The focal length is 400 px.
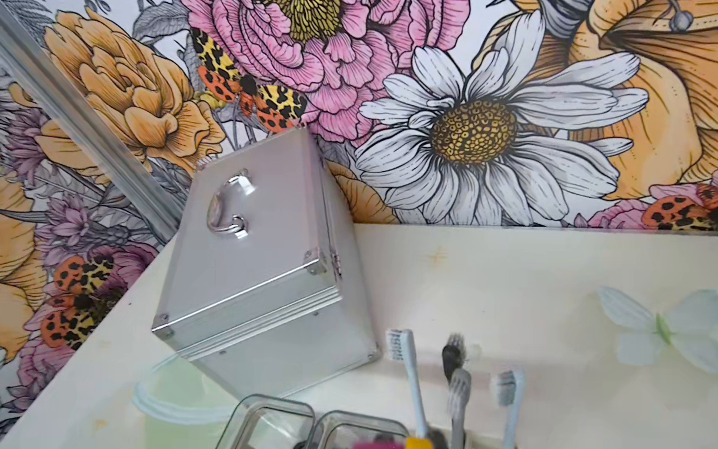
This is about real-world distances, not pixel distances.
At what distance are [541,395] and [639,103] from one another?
0.889 feet

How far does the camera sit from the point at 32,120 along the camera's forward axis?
2.157ft

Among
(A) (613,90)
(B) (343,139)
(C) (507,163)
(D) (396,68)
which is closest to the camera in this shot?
(A) (613,90)

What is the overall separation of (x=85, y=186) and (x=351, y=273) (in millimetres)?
535

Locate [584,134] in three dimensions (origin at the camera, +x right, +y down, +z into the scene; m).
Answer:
(0.236, -0.087, 0.384)

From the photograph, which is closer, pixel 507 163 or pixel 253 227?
pixel 253 227

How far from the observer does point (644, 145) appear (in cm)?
36.5

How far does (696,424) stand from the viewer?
0.947ft

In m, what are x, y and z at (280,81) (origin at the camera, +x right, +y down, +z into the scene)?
(-0.092, -0.163, 0.497)

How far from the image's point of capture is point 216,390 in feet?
1.645

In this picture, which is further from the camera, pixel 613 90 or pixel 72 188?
pixel 72 188

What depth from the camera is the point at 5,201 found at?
2.086 feet

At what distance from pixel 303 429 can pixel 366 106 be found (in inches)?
12.73

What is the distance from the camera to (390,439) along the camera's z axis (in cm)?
27.7

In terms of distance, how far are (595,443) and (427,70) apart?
0.358m

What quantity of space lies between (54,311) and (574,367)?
759 mm

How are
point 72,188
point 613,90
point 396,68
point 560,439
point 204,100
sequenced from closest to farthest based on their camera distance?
point 560,439 < point 613,90 < point 396,68 < point 204,100 < point 72,188

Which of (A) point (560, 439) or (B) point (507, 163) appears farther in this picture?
(B) point (507, 163)

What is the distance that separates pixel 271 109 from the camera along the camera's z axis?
538 mm

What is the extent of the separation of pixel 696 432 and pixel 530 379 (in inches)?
5.15

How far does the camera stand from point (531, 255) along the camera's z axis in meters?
0.451

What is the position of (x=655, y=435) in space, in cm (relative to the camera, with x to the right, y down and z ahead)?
(24.4, 16.0, 29.6)

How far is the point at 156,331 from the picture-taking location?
360 millimetres
